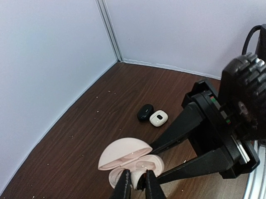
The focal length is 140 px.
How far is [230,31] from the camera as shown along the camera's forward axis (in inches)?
15.15

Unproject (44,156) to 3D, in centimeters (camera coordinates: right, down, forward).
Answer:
(-34.8, 20.2, 42.5)

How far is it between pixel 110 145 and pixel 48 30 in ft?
1.838

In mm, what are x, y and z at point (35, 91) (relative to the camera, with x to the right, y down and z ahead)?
(-399, -48, 453)

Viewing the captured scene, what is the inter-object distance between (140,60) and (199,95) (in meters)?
0.675

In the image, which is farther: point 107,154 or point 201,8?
point 201,8

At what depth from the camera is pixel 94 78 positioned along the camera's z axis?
697 millimetres

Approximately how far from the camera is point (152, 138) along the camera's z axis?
0.396 m

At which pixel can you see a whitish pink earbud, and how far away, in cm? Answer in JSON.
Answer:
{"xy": [137, 177], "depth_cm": 9.7}

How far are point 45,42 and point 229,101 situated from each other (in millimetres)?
602

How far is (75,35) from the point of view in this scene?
53.7 cm

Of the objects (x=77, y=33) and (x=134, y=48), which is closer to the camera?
(x=77, y=33)

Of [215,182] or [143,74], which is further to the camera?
[143,74]

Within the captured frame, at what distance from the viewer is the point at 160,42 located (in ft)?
1.972

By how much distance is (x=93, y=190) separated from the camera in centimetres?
31.8

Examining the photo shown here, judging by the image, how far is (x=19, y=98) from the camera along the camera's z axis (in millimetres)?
400

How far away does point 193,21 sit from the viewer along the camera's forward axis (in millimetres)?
446

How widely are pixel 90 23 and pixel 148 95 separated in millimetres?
450
